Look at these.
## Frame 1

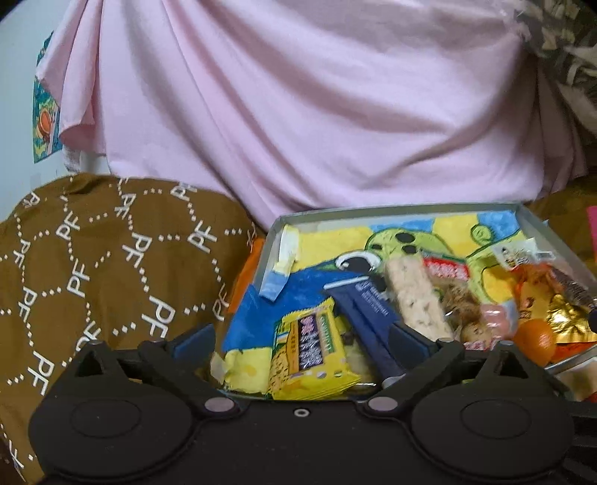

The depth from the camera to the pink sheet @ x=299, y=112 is 350 mm.
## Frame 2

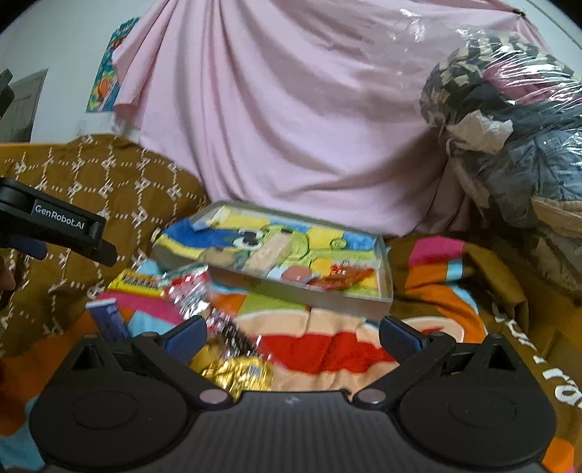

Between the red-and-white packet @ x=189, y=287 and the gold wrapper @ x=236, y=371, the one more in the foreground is the gold wrapper.
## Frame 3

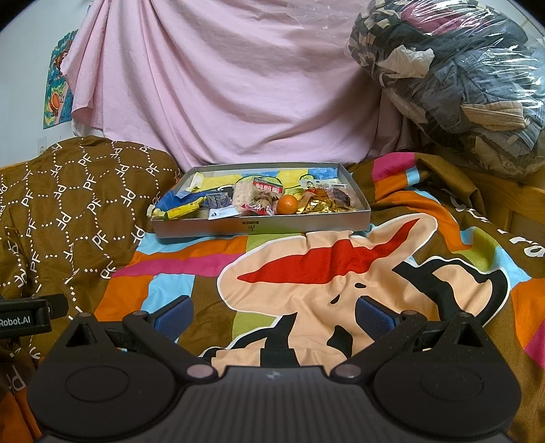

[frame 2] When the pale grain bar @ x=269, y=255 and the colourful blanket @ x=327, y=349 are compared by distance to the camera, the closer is the colourful blanket.
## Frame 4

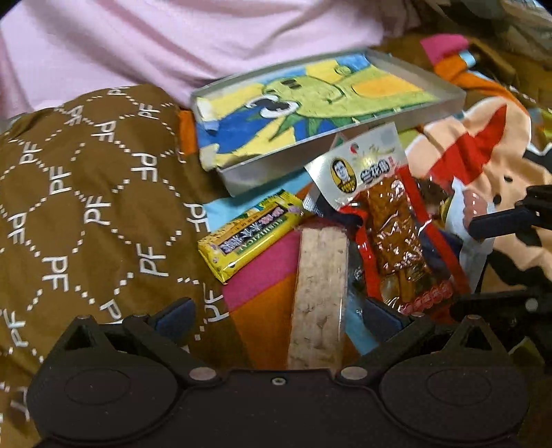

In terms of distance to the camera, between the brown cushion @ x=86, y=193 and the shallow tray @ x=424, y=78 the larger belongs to the shallow tray.
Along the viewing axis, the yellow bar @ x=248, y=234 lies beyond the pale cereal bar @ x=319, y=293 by 63 mm.
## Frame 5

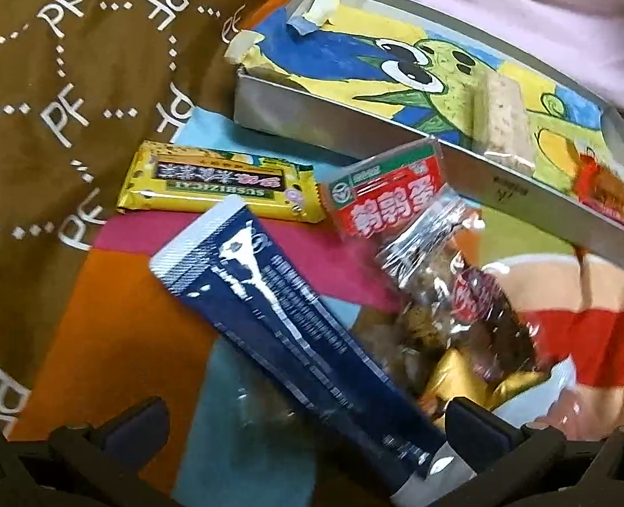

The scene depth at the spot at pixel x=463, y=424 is 116 mm.
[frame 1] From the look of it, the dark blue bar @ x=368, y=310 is 216 mm from the camera.
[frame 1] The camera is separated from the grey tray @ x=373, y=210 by 355 mm.
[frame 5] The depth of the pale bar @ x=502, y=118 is 272 mm.
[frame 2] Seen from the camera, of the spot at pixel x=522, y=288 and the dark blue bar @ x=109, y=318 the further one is the spot at pixel x=522, y=288.
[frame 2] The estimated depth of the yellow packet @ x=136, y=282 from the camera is 346 mm.
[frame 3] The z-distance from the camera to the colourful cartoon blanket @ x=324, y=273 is 337 mm.
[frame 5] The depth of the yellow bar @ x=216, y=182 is 224 mm.
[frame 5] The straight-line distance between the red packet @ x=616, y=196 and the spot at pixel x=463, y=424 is 265 mm.
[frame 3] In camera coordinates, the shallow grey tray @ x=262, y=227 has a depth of 380 mm.
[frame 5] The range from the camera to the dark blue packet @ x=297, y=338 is 161 mm.
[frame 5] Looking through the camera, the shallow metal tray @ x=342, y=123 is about 229 mm away.
